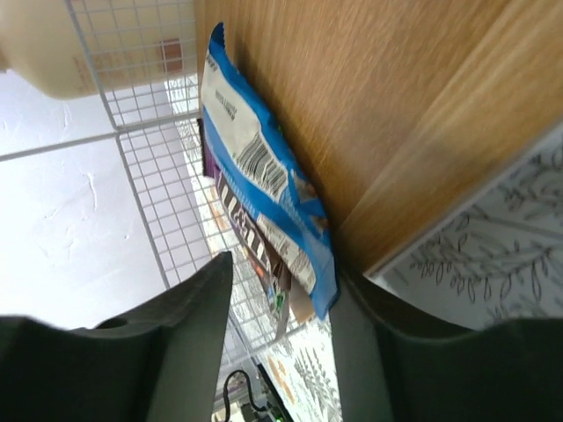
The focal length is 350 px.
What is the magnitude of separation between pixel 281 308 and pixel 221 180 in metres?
0.086

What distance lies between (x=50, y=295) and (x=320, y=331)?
528 mm

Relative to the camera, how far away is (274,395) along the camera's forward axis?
0.492m

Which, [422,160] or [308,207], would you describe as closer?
[422,160]

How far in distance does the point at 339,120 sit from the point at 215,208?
34.7cm

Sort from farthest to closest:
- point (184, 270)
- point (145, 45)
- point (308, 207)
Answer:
point (184, 270)
point (145, 45)
point (308, 207)

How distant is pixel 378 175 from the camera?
104mm

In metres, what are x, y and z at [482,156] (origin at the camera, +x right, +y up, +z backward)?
(0.042, 0.012, -0.071)

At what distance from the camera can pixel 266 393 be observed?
0.530 meters

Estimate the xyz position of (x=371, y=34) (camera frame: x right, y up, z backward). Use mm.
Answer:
(23, 46, -87)

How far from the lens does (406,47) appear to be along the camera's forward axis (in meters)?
0.079

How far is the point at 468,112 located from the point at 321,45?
5.6 centimetres

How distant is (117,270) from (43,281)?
11.0cm

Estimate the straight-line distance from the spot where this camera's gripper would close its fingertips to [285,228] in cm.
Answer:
1.5

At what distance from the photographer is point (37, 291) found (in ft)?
1.813

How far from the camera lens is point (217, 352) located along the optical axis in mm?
113

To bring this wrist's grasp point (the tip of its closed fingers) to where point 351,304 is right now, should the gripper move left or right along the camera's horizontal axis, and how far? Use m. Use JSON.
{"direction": "right", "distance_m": 0.020}

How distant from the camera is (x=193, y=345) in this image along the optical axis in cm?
8.5

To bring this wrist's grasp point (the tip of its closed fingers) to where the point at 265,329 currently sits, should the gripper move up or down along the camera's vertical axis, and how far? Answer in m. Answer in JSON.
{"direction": "down", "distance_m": 0.116}

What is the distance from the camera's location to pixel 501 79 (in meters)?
0.062

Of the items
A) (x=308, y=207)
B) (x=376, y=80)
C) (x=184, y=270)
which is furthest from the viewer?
(x=184, y=270)

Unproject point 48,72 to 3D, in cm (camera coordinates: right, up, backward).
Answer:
(-15.2, 9.3, -22.2)

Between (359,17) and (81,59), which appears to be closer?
(359,17)

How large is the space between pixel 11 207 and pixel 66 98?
347 mm

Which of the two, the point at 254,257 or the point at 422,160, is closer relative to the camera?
the point at 422,160

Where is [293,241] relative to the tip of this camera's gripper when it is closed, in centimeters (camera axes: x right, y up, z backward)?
(0.7, 0.7, -0.9)

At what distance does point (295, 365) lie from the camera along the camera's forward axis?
33.3cm
